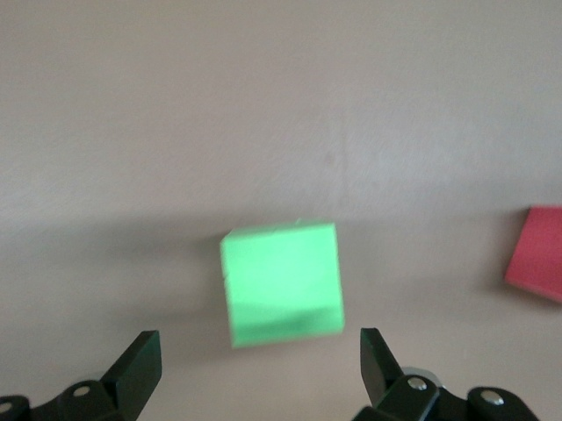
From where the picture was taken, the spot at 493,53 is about 24 cm away.
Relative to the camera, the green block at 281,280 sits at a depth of 18 cm.
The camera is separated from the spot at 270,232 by 19 cm.
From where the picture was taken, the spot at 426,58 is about 24 cm away.
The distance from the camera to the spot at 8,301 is 23 cm.
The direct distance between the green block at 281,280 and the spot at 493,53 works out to 22 cm.
